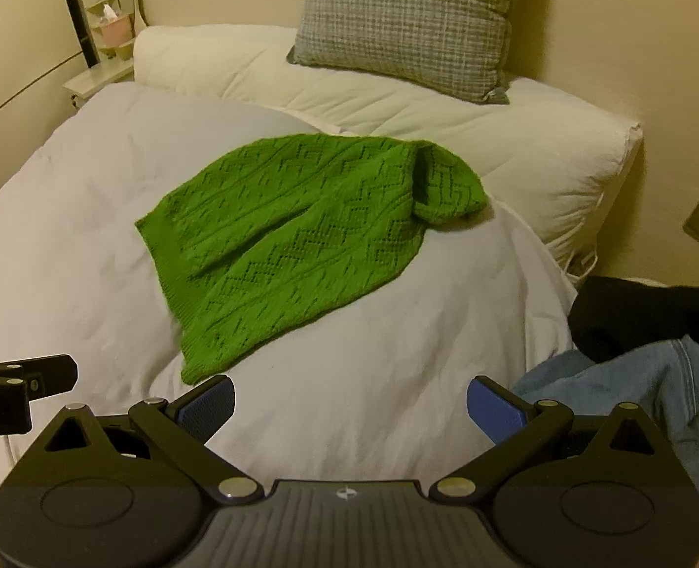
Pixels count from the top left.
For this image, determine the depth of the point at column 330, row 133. 60.2 centimetres
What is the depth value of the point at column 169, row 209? 55.3 centimetres
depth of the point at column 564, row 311 43.5 centimetres
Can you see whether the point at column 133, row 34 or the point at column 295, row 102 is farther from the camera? the point at column 133, row 34
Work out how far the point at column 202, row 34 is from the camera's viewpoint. 80.8 centimetres
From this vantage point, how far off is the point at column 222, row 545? 4.1 centimetres
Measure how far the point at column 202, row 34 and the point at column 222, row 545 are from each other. 113.8 centimetres
